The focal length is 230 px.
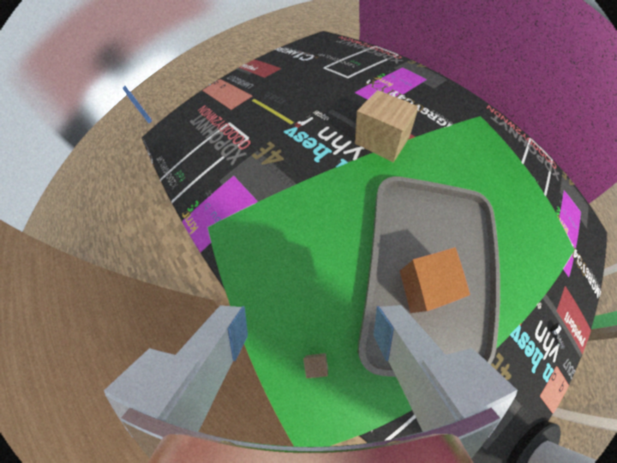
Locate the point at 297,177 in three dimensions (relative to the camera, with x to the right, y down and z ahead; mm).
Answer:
(-12, -60, 252)

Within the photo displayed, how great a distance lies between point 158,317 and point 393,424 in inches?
26.96

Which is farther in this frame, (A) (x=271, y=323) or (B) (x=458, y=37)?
(B) (x=458, y=37)

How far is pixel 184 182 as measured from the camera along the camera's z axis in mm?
274

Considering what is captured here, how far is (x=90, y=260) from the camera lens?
51.68 inches

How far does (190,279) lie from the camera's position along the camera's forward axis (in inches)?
45.37

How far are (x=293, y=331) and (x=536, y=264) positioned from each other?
29.2 cm

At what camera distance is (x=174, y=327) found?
598mm

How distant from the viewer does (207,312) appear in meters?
0.92

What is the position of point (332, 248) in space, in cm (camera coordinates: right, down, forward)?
(2.2, 1.6, 21.6)

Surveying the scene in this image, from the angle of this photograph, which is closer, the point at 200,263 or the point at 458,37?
the point at 458,37

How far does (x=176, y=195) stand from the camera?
0.877 ft

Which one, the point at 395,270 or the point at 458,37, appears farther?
the point at 458,37

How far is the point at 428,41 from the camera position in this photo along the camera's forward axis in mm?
383

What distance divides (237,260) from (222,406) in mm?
547

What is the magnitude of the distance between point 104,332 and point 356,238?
1.779ft

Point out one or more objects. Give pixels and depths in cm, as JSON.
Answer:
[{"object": "block", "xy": [434, 280], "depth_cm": 15.1}, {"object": "cube", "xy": [315, 365], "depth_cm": 16.2}, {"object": "tray", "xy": [424, 232], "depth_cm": 20.7}]

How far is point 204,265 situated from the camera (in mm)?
1174
